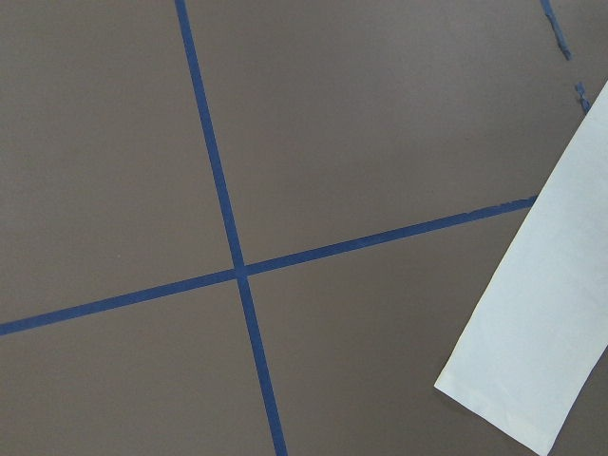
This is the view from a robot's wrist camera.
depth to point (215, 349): 40.5 centimeters.
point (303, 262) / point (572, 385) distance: 28.3 centimeters.
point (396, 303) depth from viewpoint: 42.5 centimeters.
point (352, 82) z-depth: 46.3 centimeters.
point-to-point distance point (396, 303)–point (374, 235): 6.9 centimeters.
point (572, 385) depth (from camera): 42.2 centimeters.
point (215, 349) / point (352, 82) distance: 30.1 centimeters.
